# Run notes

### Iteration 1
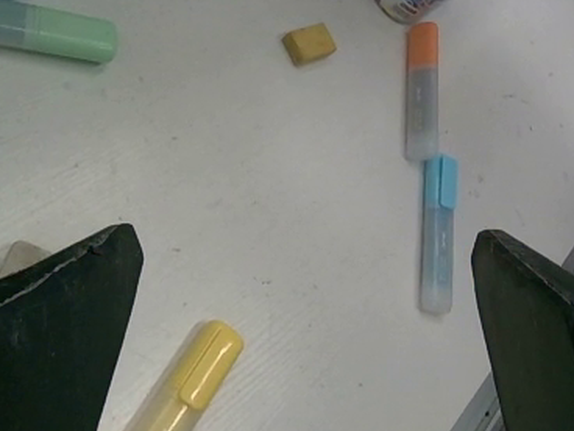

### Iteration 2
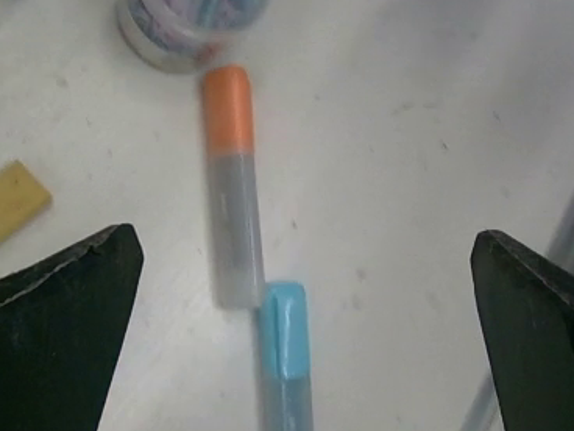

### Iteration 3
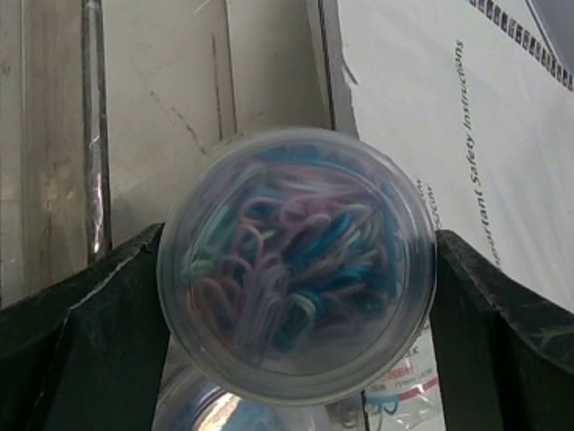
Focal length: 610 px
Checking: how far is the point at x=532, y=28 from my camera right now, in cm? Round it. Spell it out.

forty centimetres

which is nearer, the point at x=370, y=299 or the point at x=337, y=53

the point at x=370, y=299

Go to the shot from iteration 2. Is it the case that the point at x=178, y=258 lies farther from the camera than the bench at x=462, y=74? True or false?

false

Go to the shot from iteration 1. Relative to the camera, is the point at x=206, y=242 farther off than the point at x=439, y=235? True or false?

false

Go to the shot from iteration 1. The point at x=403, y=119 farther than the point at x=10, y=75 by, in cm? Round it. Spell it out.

fifteen centimetres

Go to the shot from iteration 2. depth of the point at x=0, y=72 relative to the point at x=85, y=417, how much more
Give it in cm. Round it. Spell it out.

fourteen centimetres

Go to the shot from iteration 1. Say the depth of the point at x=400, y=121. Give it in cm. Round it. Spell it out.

forty-five centimetres

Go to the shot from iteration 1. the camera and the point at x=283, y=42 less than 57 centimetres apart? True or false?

true

